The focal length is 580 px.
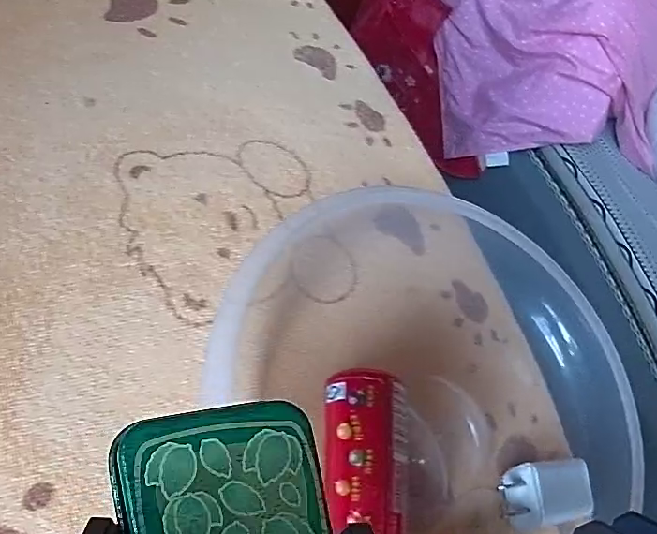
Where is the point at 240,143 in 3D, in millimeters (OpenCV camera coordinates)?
(-45, -66, 301)

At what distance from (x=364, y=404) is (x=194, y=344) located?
0.243 ft

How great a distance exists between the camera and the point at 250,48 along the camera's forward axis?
35.0 cm

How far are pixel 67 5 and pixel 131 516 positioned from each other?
1.102 feet

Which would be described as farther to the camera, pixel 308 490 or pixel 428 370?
pixel 428 370

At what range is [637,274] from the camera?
99.1 centimetres

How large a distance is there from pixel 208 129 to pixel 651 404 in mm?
984

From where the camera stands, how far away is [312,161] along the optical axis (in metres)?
0.313

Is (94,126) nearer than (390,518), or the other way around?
(390,518)

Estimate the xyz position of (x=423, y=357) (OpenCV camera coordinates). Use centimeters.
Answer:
(4.6, 4.2, 27.4)

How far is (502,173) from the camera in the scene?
46.07 inches

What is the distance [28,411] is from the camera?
192 mm

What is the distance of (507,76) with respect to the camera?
111.6 cm

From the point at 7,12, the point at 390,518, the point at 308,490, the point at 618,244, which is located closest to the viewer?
the point at 308,490

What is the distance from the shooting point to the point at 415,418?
0.255 metres

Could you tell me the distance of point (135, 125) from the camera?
28.3 centimetres

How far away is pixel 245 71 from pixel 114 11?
0.095 metres

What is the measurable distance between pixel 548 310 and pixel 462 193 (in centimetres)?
98.9

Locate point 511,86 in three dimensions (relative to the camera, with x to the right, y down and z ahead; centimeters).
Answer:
(37.9, -37.7, 110.9)

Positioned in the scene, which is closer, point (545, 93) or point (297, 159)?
point (297, 159)

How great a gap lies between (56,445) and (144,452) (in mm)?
113

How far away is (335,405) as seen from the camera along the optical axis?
218 mm

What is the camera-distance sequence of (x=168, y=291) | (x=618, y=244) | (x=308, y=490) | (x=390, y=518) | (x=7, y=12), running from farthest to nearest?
(x=618, y=244)
(x=7, y=12)
(x=168, y=291)
(x=390, y=518)
(x=308, y=490)
